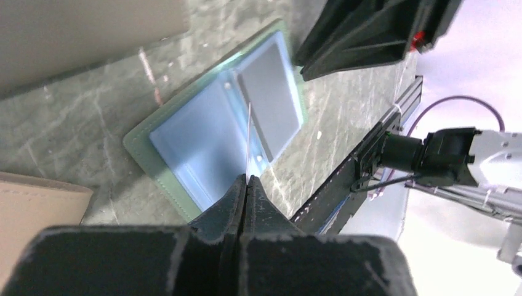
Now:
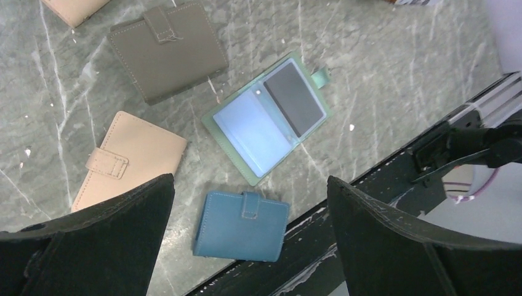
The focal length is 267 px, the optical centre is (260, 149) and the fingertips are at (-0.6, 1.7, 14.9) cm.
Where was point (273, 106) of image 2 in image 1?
[244, 111]
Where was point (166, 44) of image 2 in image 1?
out of view
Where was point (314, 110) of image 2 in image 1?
[292, 116]
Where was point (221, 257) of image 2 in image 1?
out of view
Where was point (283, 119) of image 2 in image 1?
[253, 133]
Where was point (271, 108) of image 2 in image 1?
[241, 113]
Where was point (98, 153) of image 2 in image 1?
out of view
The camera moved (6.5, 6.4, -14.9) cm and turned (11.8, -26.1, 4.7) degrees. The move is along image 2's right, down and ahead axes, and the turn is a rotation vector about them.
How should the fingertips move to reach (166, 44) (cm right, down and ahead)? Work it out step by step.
In image 1: out of view, so can't triangulate
Estimated depth ≈ 27.4 cm
Right of the camera = (x - centre x) · depth / focal length = (166 - 260) · 27.4 / 267 = -9.6 cm
Down from the camera = (y - centre y) · depth / focal length = (44 - 149) · 27.4 / 267 = -10.8 cm
Offset = (right, down, depth) - fingertips = (-9.6, -10.8, 27.4) - (-0.6, 1.7, 14.9) = (-9.0, -12.5, 12.5) cm
Would the fingertips close on that exact spot? no
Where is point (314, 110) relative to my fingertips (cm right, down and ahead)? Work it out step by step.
In image 1: (292, 116)
Lens distortion: small
Corrected for the turn = (292, 116) rotated by (-11.8, 26.1, -4.7) degrees = (431, 163)
Parallax in x = 431 - 314 = 117 px
Pixels from centre = 431 - 260 = 171 px
Depth = (focal length · move right - pixels from centre · move ahead) / parallax = (267 · 6.5 - 171 · (-14.9)) / 117 = (1735.5 - (-2547.9)) / 117 = 4283.4 / 117 = 36.6 cm
Right of the camera = (x - centre x) · depth / focal length = (314 - 260) · 36.6 / 267 = 7.4 cm
Down from the camera = (y - centre y) · depth / focal length = (110 - 149) · 36.6 / 267 = -5.3 cm
Offset = (right, down, depth) - fingertips = (7.4, -5.3, 36.6) - (-0.6, 1.7, 14.9) = (8.0, -7.0, 21.7) cm
Would the fingertips close on that exact spot? no
